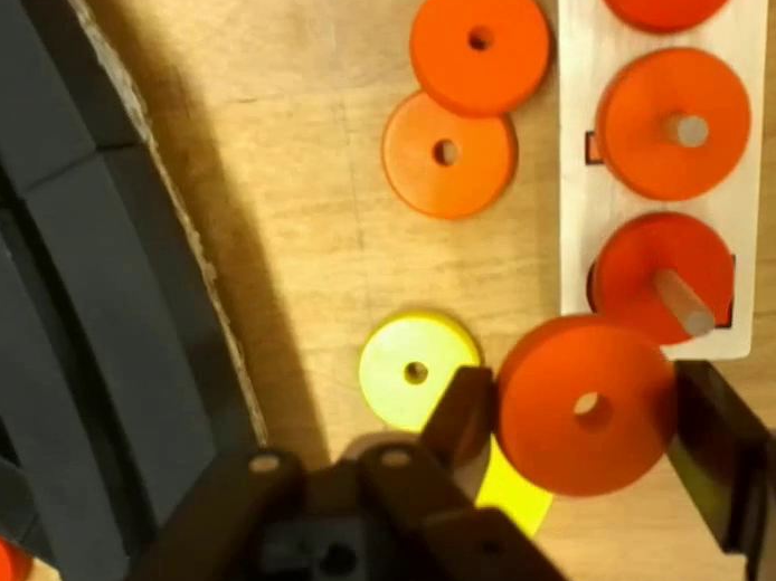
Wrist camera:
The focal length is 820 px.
Operator: Can you estimate how wide the orange disc at [555, 428] actually is?
a: 3.4 centimetres
b: 7.1 centimetres
Robot: a
Operator: Checking: how far is the yellow disc at [412, 345] from my camera right now?
a: 24.3 centimetres
b: 12.0 centimetres
c: 5.9 centimetres
Robot: a
Operator: how far apart the narrow pale board at [579, 209] and the red disc at [635, 273]
a: 6.8 centimetres
b: 4.0 centimetres
c: 2.4 centimetres
Robot: c
